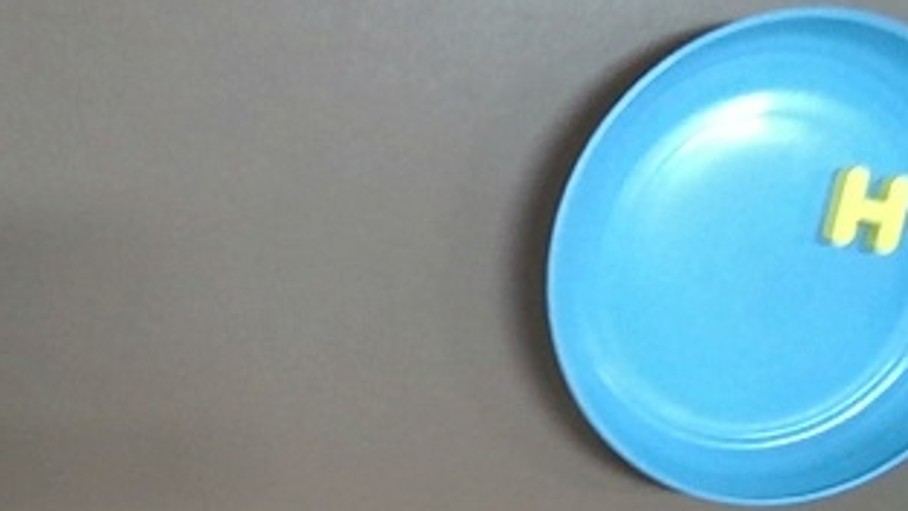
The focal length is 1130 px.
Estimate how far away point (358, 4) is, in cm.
42.4
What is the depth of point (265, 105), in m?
0.428
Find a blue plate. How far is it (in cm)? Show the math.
Pixel: (773, 312)
Edge pixels: (789, 13), (789, 500)
Span in pixels = 500 - 13 = 487 px
Physical span ≈ 19.6 cm
Distance = focal length · physical span / span in pixels = 1130 · 19.6 / 487 = 45.5 cm
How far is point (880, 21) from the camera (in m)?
0.419
